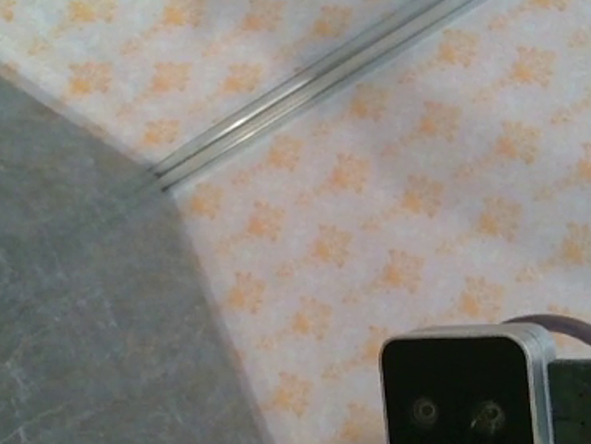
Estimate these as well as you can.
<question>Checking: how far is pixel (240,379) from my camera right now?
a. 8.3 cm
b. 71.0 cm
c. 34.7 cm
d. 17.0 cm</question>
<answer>b</answer>
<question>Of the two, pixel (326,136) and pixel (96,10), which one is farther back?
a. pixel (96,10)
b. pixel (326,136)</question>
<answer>b</answer>
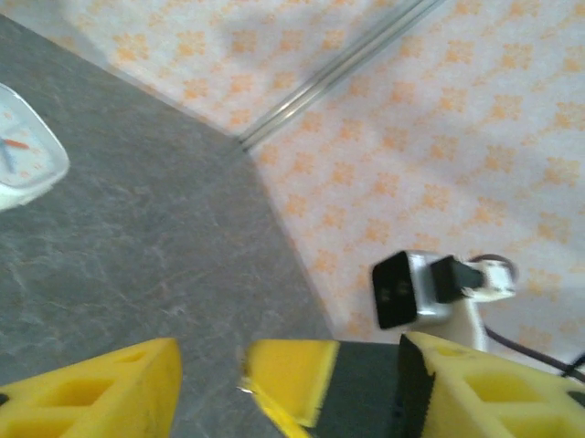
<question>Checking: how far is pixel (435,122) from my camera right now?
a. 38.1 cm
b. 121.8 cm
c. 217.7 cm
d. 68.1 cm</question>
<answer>d</answer>
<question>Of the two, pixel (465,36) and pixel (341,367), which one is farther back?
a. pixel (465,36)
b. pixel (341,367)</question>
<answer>a</answer>
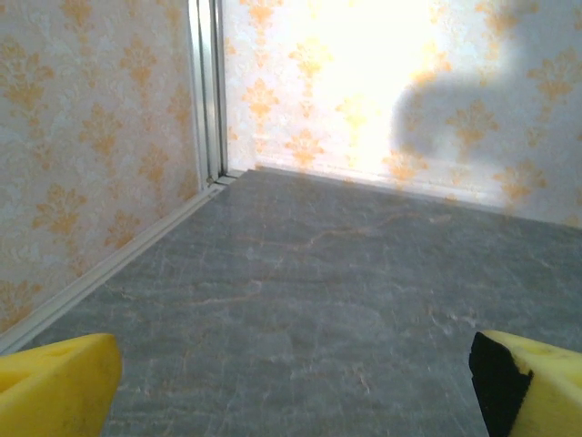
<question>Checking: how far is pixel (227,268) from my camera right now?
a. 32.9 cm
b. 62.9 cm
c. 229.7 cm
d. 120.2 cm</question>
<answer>a</answer>
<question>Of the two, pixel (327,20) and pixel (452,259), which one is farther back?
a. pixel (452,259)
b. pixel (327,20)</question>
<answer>b</answer>
